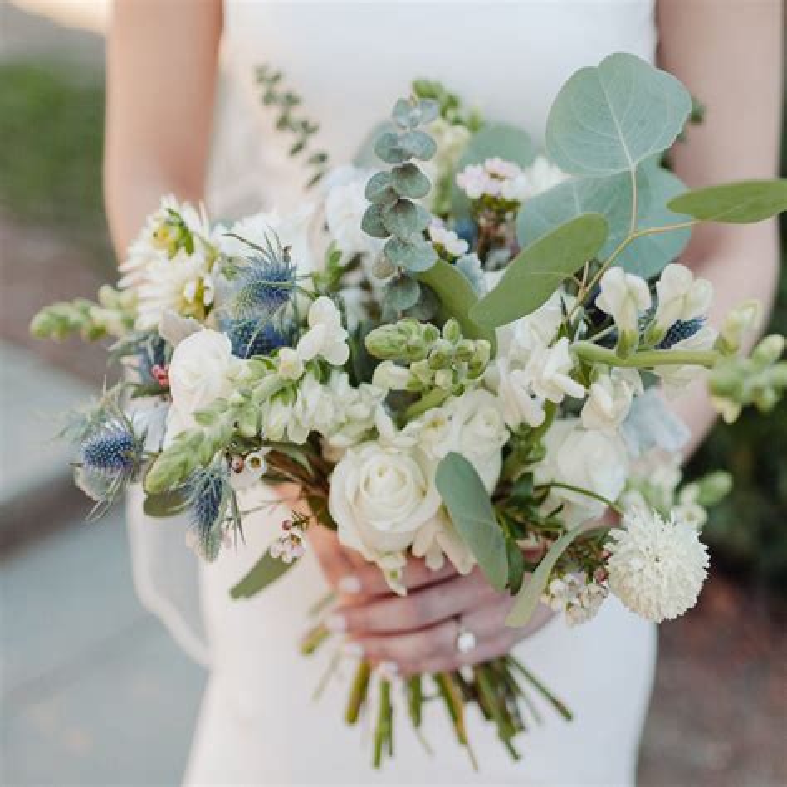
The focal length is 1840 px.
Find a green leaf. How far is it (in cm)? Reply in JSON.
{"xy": [613, 215], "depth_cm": 100.0}
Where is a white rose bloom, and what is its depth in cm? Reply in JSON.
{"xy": [382, 498], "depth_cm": 100.2}
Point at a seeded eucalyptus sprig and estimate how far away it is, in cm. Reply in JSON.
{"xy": [402, 203], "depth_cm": 92.4}
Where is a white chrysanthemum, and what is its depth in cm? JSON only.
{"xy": [656, 565], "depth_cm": 92.7}
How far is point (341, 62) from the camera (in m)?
1.338
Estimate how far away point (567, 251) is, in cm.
88.3
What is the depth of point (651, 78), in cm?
91.3
